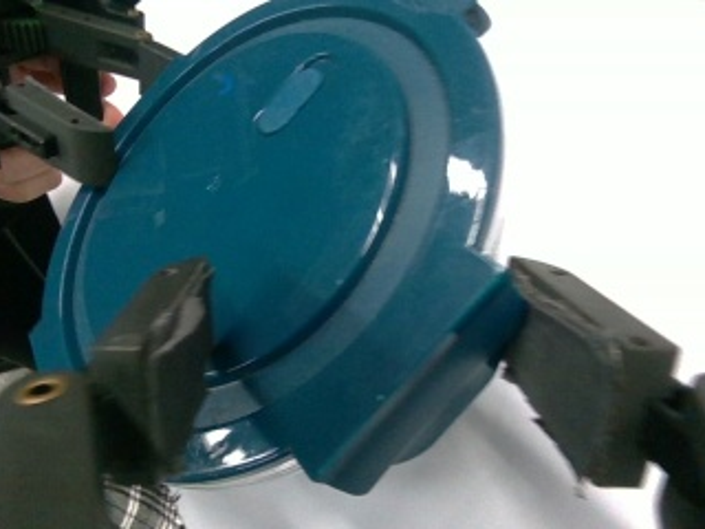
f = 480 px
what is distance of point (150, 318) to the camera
7.1 centimetres
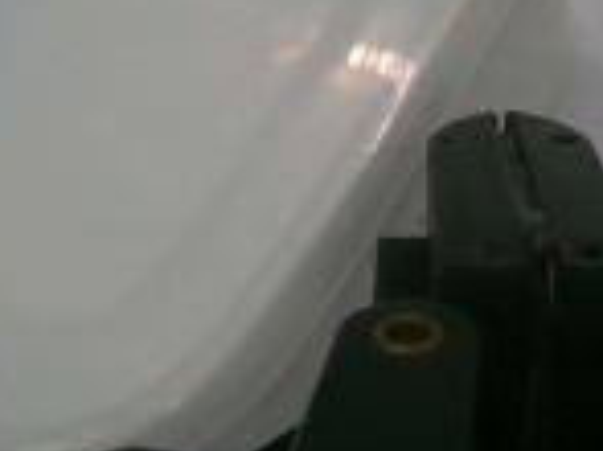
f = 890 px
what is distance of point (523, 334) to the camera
7.9 centimetres
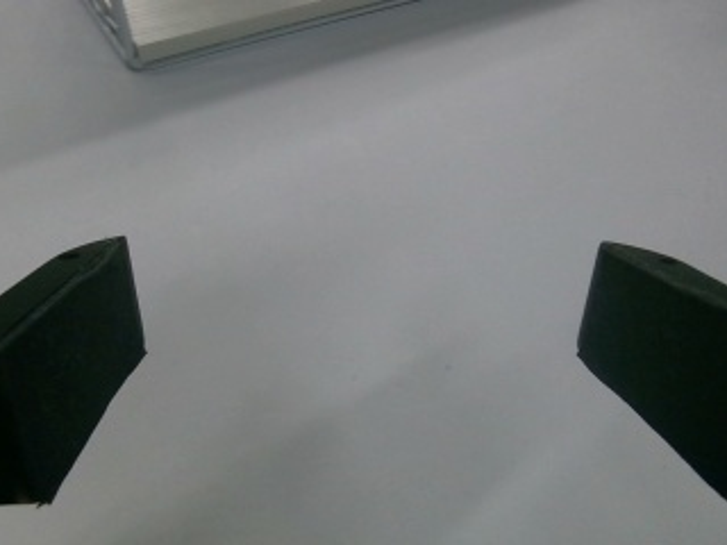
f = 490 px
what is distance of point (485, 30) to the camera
31.5 centimetres
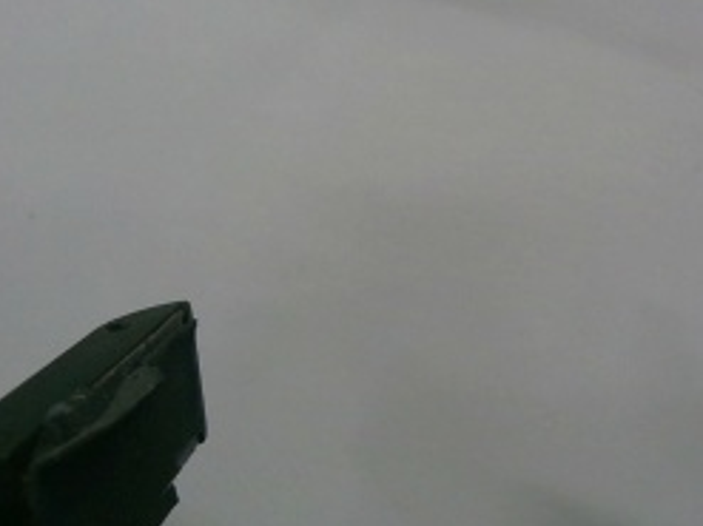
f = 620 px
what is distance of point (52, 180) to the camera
20.4 centimetres
